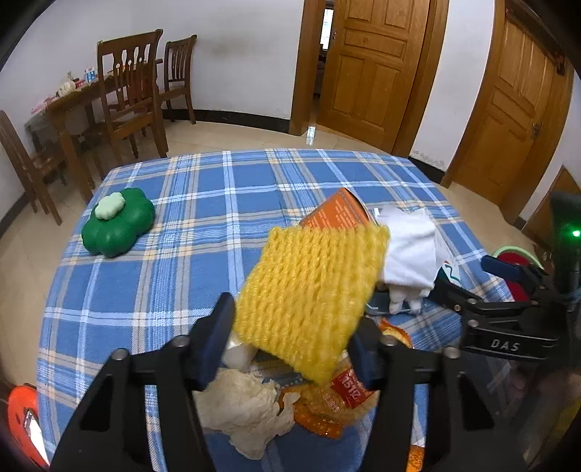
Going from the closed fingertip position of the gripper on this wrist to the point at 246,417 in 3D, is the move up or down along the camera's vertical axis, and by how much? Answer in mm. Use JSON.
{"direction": "down", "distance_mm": 52}

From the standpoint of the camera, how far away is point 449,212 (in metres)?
0.280

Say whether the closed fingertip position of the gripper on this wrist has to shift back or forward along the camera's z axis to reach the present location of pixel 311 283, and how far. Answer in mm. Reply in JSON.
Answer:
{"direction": "back", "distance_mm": 25}

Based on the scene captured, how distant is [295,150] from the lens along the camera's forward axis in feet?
1.118

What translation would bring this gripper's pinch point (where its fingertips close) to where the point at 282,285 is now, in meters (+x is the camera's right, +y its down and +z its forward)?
(-0.002, -0.012, -0.018)

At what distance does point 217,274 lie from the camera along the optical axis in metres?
0.182

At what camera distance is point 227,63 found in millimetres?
1379

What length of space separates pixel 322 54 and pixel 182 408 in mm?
2372

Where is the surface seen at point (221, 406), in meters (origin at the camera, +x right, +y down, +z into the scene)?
(-0.033, 0.083, 0.085)

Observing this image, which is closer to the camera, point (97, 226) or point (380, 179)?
point (97, 226)

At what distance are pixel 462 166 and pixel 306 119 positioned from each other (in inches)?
57.87

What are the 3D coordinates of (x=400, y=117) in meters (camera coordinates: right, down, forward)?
(0.911, -0.990, 1.442)

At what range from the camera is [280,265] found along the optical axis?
0.392 ft

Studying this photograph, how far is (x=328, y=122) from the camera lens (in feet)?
6.111

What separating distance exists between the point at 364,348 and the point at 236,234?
0.166 m

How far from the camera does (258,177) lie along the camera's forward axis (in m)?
0.281

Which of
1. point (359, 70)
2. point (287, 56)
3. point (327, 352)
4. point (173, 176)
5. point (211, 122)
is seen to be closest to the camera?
point (327, 352)

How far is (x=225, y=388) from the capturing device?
0.095m

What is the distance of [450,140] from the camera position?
122.2cm

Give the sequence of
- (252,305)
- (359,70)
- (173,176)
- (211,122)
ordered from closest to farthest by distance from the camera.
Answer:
(252,305), (173,176), (359,70), (211,122)

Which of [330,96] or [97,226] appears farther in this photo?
[330,96]

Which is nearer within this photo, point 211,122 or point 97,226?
point 97,226

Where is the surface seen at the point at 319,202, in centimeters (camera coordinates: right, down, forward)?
(3.7, -4.5, 25.7)

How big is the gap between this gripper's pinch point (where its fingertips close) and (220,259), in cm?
8.8

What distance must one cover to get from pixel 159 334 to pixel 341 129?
2.101m

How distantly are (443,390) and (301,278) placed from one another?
3.22 inches

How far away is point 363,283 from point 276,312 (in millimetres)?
44
